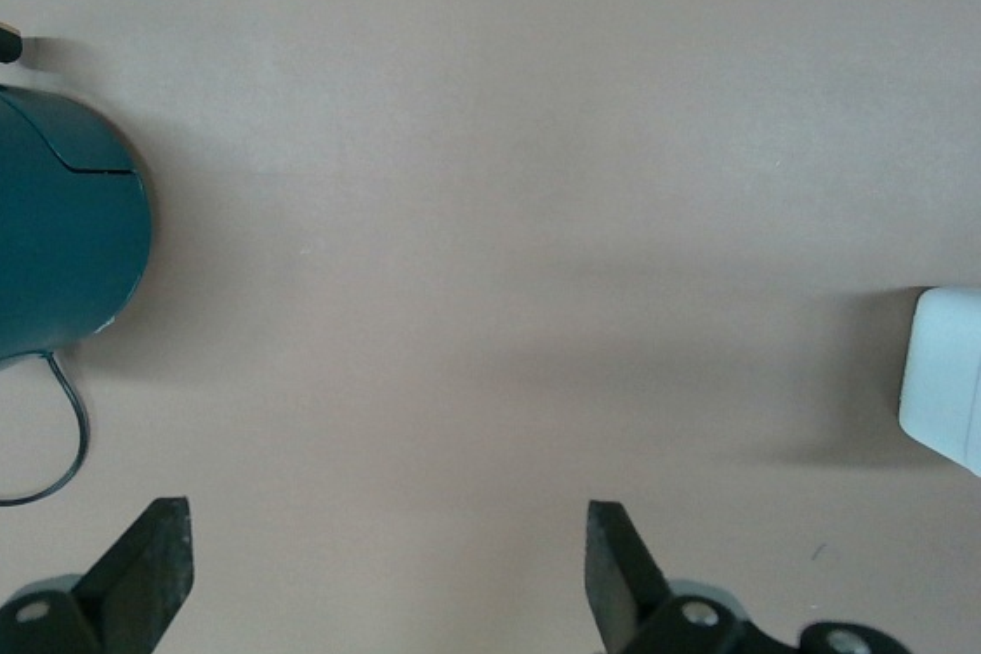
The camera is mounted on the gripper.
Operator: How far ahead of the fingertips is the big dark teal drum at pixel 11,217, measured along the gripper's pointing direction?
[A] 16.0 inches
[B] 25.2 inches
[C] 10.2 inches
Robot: [C] 10.2 inches
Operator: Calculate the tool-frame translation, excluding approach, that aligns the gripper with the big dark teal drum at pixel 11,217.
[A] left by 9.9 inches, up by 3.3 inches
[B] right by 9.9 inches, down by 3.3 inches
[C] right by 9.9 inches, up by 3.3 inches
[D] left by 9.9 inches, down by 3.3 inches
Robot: [A] left by 9.9 inches, up by 3.3 inches
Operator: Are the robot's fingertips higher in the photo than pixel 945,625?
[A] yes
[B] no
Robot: [A] yes
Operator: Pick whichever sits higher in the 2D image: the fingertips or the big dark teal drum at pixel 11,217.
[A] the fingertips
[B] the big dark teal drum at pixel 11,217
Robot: [B] the big dark teal drum at pixel 11,217
